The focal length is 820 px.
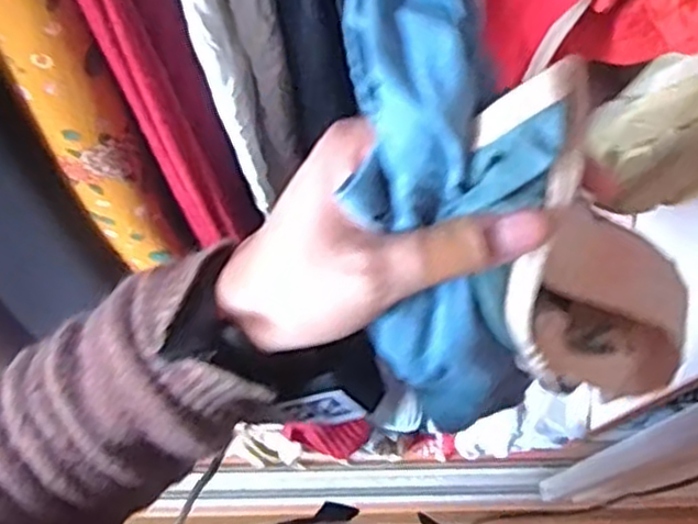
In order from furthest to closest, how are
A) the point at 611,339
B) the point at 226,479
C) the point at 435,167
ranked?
the point at 226,479 → the point at 611,339 → the point at 435,167

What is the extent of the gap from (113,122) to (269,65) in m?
0.075

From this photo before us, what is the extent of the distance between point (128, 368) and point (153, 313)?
0.025 meters

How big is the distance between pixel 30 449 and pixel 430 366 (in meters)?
0.166

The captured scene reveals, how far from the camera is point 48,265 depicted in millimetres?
445

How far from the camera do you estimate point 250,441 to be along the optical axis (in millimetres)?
1296

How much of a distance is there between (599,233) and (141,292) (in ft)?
0.727

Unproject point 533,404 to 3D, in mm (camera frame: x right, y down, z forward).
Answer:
(264, 205, 1183)

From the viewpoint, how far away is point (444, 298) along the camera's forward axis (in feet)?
0.992

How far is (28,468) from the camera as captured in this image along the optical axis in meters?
0.333

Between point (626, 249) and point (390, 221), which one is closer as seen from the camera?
point (390, 221)

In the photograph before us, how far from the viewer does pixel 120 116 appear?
14.58 inches

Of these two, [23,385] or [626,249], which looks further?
[626,249]

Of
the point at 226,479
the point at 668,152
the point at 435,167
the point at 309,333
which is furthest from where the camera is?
the point at 226,479

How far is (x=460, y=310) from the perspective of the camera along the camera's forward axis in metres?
0.304

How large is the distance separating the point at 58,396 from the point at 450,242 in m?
0.172

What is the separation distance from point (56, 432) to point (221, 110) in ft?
0.495

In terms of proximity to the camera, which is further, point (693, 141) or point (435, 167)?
point (693, 141)

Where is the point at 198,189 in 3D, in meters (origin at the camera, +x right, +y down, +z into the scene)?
(-0.073, -0.035, 0.399)

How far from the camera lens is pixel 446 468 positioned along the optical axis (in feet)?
4.334

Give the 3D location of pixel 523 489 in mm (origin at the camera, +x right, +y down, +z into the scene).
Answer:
(276, 360, 1305)

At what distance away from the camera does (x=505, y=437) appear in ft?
4.164

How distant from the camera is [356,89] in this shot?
0.938 feet
